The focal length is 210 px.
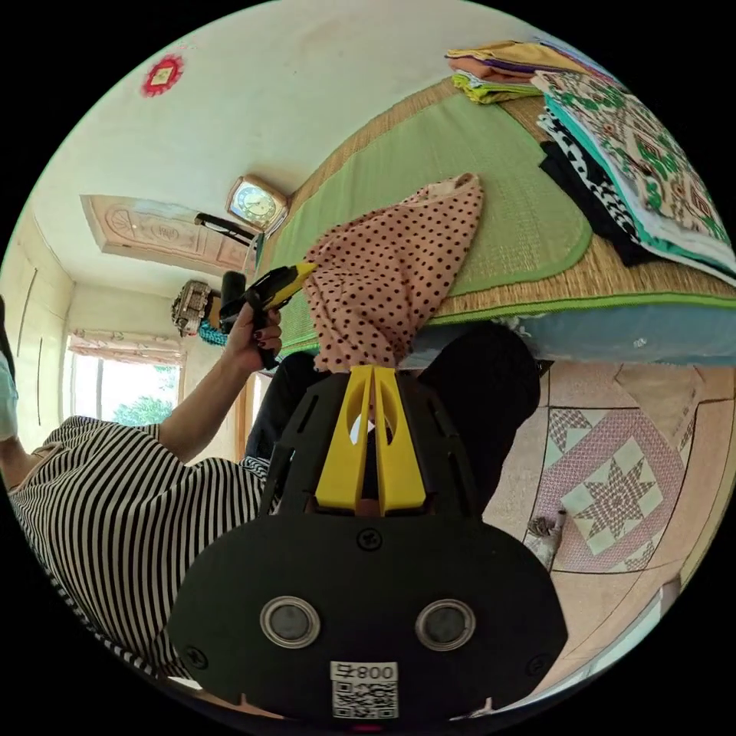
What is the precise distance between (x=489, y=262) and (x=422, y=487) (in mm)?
245

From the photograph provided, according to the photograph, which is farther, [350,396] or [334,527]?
[350,396]

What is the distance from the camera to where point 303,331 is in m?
0.489

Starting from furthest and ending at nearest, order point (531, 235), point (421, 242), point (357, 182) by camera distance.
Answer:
point (357, 182), point (421, 242), point (531, 235)

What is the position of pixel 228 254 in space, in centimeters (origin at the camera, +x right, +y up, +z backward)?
(-106.8, 91.4, -130.4)

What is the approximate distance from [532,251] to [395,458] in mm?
246

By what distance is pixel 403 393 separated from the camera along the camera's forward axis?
0.098 metres

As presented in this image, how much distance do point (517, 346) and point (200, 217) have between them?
1529mm

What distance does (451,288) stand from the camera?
0.767ft

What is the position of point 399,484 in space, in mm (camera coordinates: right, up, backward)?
(10, -36, -63)

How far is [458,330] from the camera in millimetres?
250

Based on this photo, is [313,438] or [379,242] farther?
[379,242]

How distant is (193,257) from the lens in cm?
125.8

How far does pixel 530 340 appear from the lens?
0.216 m

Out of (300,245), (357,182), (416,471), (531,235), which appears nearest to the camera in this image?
(416,471)

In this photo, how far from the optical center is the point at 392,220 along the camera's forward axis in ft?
0.801

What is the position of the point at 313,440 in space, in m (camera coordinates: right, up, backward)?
(-0.020, -0.025, -0.076)

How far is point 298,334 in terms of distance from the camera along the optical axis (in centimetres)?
50.6

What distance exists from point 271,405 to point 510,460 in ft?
2.234

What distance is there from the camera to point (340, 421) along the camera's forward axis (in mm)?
84

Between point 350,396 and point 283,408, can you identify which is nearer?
point 350,396

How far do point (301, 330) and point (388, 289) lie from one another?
0.316m

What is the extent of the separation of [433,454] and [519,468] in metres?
0.672
